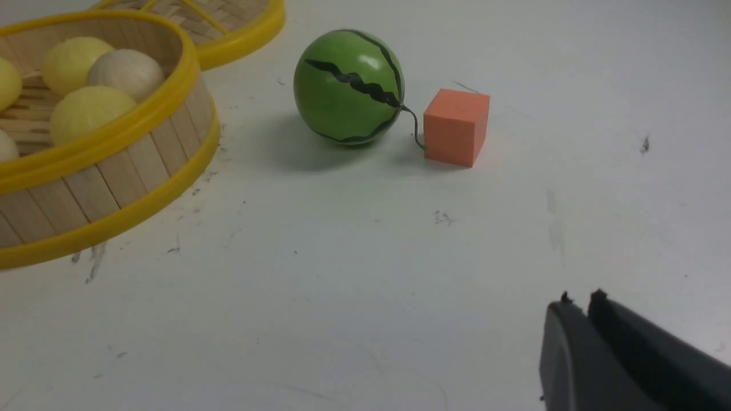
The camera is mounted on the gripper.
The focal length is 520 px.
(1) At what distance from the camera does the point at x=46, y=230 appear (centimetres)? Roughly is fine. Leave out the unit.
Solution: 30
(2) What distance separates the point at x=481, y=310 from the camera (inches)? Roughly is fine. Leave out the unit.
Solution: 10
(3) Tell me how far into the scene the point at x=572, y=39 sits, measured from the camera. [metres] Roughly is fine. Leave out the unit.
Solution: 0.46
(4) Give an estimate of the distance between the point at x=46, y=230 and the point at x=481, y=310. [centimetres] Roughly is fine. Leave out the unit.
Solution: 25
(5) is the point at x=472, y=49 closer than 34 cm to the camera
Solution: No.
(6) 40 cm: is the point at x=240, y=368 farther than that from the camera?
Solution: No.
